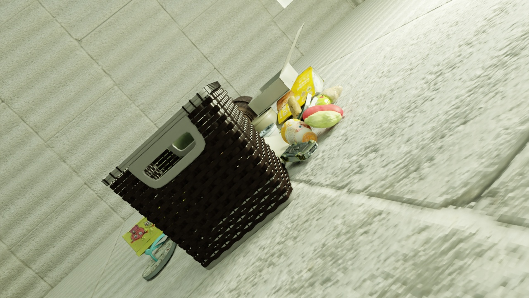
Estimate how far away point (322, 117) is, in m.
0.84
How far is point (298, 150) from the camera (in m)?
0.79
